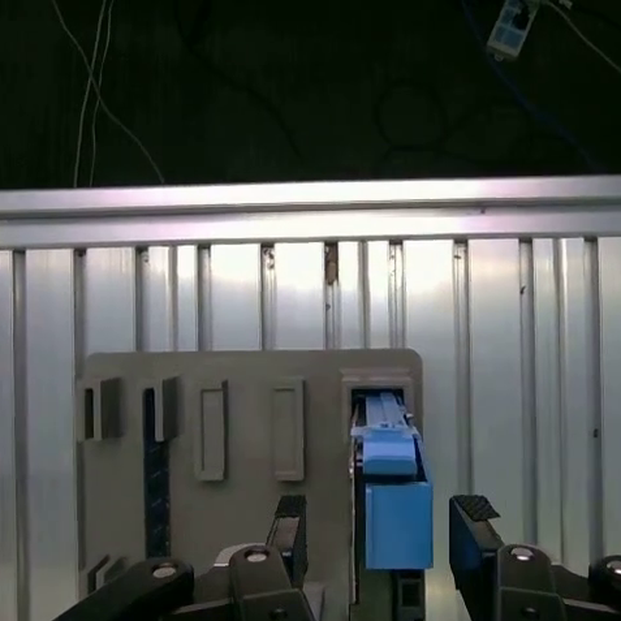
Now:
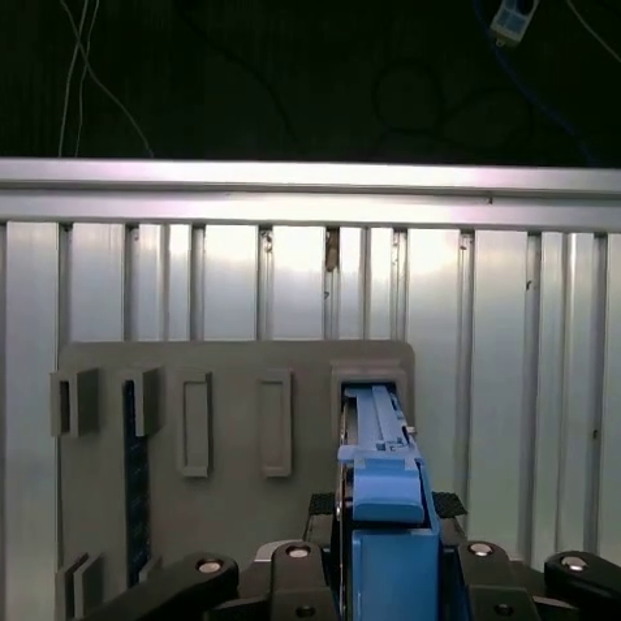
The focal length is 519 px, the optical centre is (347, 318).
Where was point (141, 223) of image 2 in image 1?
[150, 245]
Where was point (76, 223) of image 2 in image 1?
[89, 248]
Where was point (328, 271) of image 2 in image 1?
[328, 284]
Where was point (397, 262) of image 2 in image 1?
[395, 273]
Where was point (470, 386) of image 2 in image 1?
[470, 390]
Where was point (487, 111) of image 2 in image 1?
[488, 124]
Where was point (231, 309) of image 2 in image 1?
[237, 325]
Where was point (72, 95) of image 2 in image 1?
[85, 128]
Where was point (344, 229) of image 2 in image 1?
[342, 244]
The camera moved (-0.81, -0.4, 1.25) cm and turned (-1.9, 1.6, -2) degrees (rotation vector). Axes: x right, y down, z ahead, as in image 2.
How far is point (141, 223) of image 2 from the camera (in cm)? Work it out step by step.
Match in image 1: (150, 245)
Lens distortion: small
Corrected for the turn = (150, 245) rotated by (1.9, -1.6, 2) degrees = (135, 219)
Parallax in x = 135 − 141 = -6 px, too small to triangulate
Depth by eye ≈ 30.7 cm
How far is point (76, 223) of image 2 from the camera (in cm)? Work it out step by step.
Match in image 1: (89, 248)
Lens distortion: small
Corrected for the turn = (89, 248) rotated by (1.9, -1.6, 2) degrees = (72, 220)
Parallax in x = 72 − 76 = -4 px, too small to triangulate
Depth by eye ≈ 30.7 cm
